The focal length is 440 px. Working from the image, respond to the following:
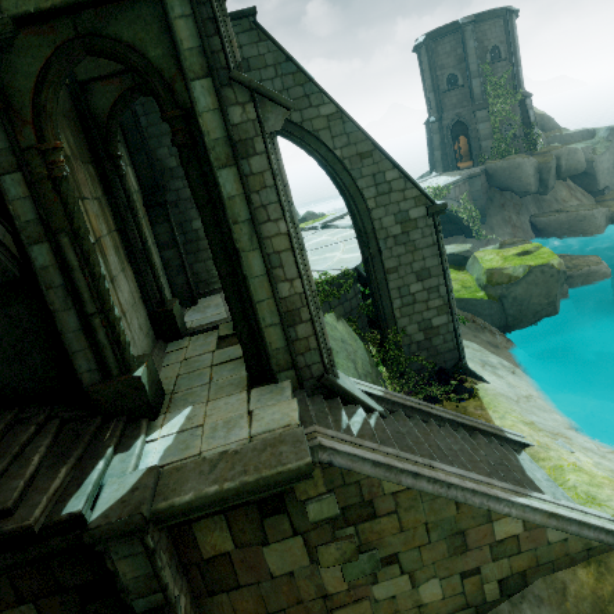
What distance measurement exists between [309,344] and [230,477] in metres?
2.99

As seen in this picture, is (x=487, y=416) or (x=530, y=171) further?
(x=530, y=171)

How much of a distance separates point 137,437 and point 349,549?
3.88 metres

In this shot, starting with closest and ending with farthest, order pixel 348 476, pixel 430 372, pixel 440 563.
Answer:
pixel 348 476
pixel 440 563
pixel 430 372

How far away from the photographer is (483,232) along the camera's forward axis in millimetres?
29256

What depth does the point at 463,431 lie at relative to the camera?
10055 mm

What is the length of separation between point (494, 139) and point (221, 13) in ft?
94.2

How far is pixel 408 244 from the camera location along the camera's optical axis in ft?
40.9

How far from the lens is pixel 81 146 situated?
9.90 metres

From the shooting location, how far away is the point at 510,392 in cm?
1394

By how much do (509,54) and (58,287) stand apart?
3313cm

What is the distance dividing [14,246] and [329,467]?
6.52 m

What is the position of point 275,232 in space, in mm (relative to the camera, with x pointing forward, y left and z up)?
(7848, 586, 1374)

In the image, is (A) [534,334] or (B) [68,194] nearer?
(B) [68,194]

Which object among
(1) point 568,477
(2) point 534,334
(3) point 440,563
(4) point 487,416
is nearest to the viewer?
(3) point 440,563

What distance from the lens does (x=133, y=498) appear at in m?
6.11

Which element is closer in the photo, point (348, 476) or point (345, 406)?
point (348, 476)

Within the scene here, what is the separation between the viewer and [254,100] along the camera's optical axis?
7.10 metres

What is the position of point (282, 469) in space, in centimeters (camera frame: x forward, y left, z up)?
(626, 36, -216)

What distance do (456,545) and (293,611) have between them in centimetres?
279

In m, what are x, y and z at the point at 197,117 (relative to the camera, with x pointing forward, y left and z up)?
(6.99, 1.82, 3.16)

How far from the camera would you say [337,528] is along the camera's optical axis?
718cm

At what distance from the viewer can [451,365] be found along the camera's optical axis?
1380cm
